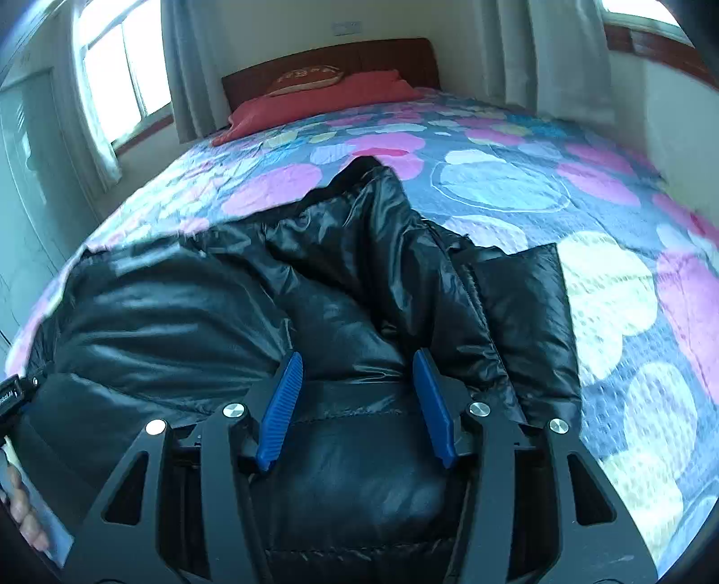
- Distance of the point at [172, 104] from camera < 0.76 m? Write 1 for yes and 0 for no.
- 0
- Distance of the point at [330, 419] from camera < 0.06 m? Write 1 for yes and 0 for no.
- 0
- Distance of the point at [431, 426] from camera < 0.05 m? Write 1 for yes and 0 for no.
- 0
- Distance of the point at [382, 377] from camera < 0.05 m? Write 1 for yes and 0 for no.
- 0
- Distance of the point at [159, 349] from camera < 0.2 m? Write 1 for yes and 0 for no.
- 1
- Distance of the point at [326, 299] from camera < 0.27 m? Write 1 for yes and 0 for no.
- 1
